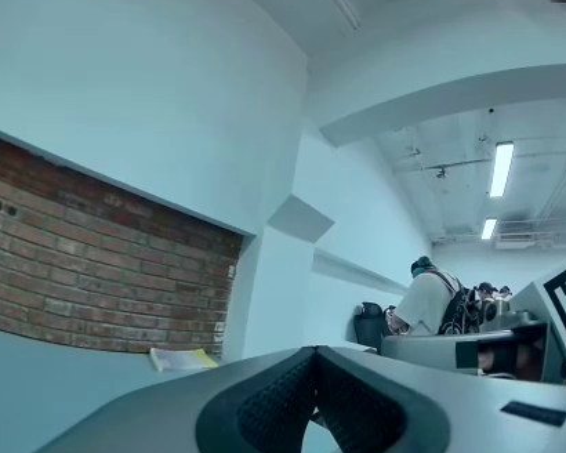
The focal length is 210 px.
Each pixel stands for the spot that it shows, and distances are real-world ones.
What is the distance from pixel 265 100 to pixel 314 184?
63.4 cm

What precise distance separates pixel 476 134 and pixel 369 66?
1859 millimetres

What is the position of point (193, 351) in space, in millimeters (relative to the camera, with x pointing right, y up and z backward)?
(-453, -602, -898)

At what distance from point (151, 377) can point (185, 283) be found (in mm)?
448

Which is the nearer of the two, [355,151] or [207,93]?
[207,93]

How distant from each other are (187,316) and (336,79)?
5.665 feet

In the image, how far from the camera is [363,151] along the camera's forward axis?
2.154 m

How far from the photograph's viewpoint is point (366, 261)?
1900mm

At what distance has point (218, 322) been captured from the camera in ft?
3.398

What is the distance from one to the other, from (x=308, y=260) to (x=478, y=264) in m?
5.087

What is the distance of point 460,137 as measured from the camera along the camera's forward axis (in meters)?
1.908

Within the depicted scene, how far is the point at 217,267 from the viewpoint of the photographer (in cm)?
107.6

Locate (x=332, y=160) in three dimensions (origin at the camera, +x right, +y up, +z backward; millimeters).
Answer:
(303, 420, -1273)

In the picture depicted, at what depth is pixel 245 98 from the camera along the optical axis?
43.88 inches

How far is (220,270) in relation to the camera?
1086 mm

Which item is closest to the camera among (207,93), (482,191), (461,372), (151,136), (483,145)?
(461,372)

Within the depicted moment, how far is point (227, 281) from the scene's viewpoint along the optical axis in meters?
1.103

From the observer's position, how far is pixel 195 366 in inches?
29.45

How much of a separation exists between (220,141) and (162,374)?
3.401ft

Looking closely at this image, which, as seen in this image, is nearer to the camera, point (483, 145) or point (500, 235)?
point (483, 145)

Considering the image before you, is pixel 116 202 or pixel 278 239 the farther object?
pixel 278 239

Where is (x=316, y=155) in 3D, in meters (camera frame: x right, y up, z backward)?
(0.189, 0.415, -1.174)

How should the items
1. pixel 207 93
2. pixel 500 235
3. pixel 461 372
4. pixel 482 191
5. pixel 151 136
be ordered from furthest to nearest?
pixel 500 235 → pixel 482 191 → pixel 207 93 → pixel 151 136 → pixel 461 372
